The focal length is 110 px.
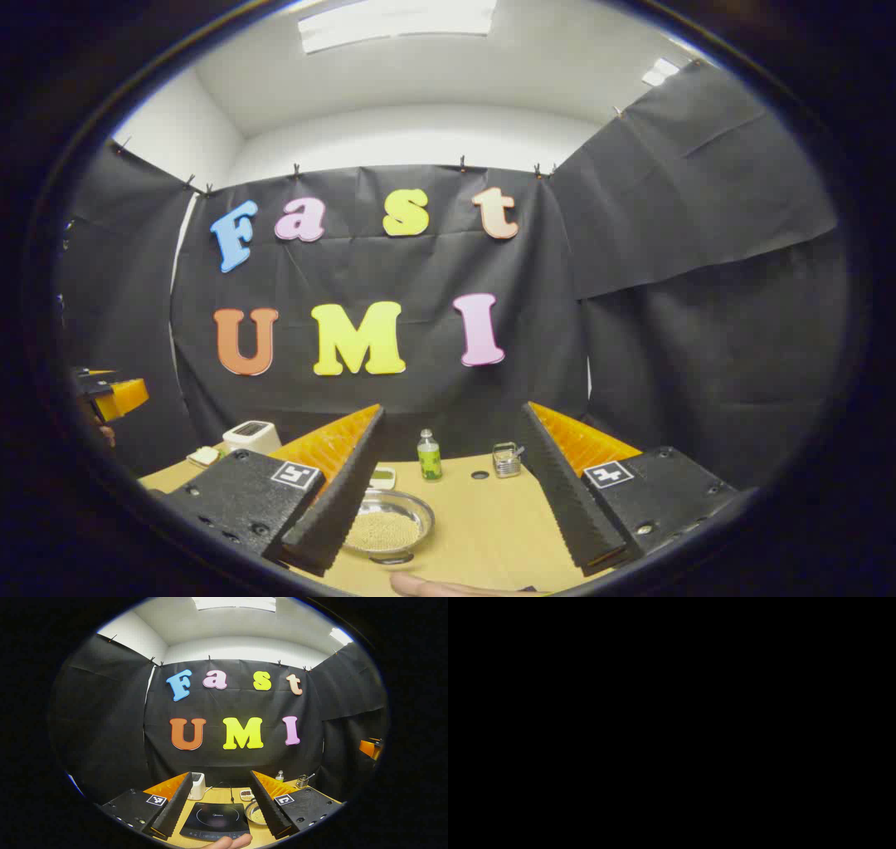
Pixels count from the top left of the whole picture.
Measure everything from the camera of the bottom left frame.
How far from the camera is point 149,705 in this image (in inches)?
34.22

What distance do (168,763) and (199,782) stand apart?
1.432 feet

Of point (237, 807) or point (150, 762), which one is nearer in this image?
point (237, 807)

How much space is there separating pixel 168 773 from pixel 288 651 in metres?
2.158

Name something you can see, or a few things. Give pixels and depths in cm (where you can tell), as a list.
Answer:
- pot [256,813]
- small dish [246,794]: 57.4 cm
- white toaster [197,786]: 50.4 cm
- black induction cooktop [217,821]
- wooden table [217,795]: 58.9 cm

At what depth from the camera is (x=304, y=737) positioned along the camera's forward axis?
0.803 m

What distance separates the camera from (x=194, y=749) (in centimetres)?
84.5

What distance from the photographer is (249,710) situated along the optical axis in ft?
2.931

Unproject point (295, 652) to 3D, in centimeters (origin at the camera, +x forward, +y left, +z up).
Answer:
(101.7, -104.5, 116.7)

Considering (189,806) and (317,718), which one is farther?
(317,718)

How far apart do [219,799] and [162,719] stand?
0.820m

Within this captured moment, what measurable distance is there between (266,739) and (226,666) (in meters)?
0.822

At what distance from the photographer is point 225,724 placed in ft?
2.833

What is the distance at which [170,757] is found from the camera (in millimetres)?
825

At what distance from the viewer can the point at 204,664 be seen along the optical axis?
92.1 cm

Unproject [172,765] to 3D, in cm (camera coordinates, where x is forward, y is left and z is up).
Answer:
(81.8, 42.5, -40.0)

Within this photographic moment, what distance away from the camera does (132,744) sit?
671 millimetres
